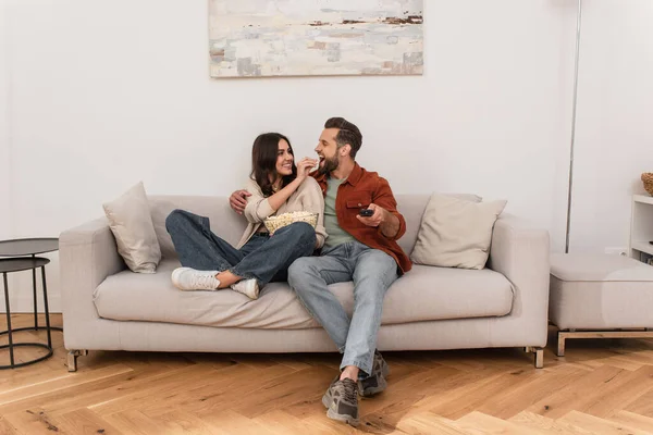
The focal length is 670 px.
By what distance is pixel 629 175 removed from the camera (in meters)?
3.79

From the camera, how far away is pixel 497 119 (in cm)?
373

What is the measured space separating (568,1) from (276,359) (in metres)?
2.47

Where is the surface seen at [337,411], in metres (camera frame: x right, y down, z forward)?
(0.04, 0.68, 2.36)

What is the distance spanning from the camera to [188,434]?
2.27 metres

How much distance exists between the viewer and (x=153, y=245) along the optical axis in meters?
3.15

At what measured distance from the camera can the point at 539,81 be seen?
372 cm

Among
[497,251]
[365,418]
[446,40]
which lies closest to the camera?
[365,418]

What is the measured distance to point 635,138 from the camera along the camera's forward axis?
3779 mm

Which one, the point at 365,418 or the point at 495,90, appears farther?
the point at 495,90

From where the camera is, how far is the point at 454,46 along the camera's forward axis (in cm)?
369

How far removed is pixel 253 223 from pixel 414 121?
1.12 meters

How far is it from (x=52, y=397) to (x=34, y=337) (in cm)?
93

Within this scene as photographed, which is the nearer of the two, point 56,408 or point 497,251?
point 56,408

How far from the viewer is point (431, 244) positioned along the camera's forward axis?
323 centimetres

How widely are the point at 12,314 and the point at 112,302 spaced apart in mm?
1386

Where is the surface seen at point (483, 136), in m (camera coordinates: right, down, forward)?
(0.88, -0.45, 3.75)

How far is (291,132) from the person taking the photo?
3.72 meters

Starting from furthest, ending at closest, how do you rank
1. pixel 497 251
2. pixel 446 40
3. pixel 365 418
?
pixel 446 40 → pixel 497 251 → pixel 365 418

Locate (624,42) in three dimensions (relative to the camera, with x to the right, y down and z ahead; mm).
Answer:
(1648, -967, 3717)

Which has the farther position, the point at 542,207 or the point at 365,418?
the point at 542,207

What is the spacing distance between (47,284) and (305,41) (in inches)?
79.5

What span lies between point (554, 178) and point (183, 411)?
242 centimetres
